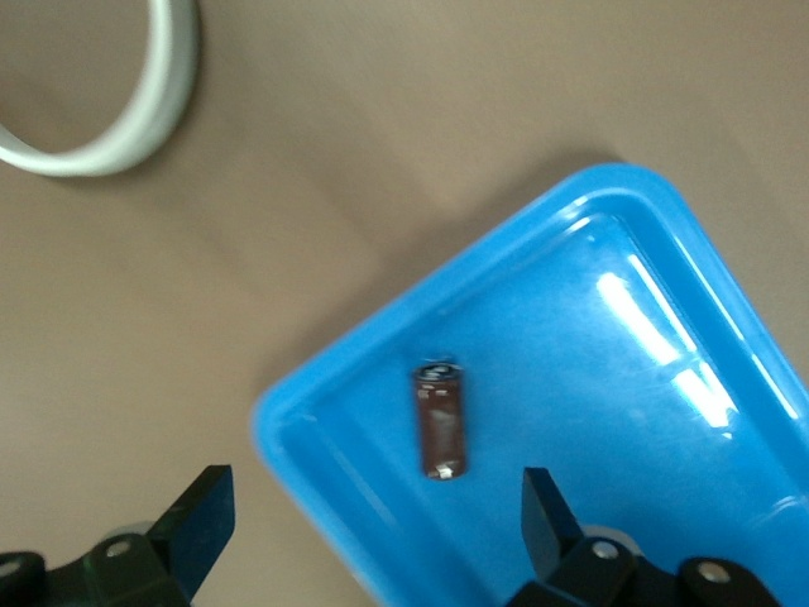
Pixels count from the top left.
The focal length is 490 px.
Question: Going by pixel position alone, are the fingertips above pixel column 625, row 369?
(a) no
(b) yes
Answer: (a) no

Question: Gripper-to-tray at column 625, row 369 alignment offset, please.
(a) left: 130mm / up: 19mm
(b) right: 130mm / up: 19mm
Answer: (b) right: 130mm / up: 19mm

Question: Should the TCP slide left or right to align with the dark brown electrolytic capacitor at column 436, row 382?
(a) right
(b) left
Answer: (a) right

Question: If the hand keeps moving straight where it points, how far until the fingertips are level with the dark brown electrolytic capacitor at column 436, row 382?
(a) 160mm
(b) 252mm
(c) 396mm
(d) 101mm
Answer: (d) 101mm

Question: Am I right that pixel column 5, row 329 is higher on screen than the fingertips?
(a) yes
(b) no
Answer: (a) yes

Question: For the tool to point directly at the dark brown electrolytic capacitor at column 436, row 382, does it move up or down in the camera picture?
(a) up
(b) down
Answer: (a) up

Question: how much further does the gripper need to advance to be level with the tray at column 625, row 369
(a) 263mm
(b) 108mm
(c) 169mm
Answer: (b) 108mm

